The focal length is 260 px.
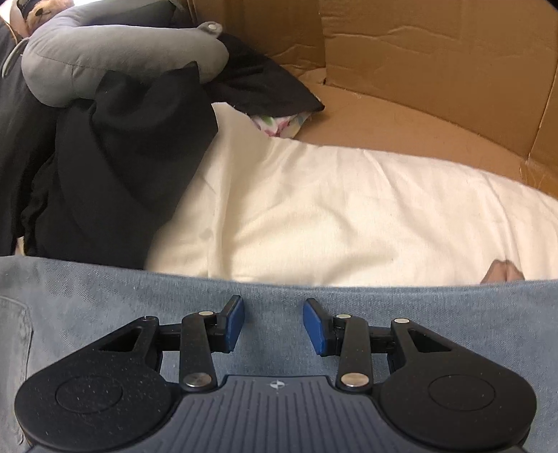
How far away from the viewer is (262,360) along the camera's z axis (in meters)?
0.13

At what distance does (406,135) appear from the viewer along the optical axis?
0.833 ft

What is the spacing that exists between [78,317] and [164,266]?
0.08 m

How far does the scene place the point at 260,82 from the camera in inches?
10.56

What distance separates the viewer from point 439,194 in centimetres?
17.7

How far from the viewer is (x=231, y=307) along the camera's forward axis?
0.11 meters

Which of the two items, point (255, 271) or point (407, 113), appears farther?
point (407, 113)

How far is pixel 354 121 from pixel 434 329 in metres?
0.24

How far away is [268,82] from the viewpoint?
10.72 inches

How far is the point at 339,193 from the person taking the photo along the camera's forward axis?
192 millimetres

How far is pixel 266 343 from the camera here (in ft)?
0.44

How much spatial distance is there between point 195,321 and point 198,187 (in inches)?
4.52

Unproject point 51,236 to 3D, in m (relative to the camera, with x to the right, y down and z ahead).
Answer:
(-0.197, 0.005, 0.168)

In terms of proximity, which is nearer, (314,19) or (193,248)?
(193,248)

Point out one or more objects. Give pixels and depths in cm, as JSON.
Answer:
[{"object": "grey neck pillow", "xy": [112, 56], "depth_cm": 15.4}, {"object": "jeans", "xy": [443, 311], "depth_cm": 12.1}, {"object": "cream sheet", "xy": [335, 211], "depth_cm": 18.4}]

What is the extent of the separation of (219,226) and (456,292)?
0.504 feet

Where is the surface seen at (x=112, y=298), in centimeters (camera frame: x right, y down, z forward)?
(-11.0, 4.6, 14.5)

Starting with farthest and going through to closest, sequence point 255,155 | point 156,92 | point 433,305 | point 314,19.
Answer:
point 314,19 > point 255,155 > point 156,92 > point 433,305
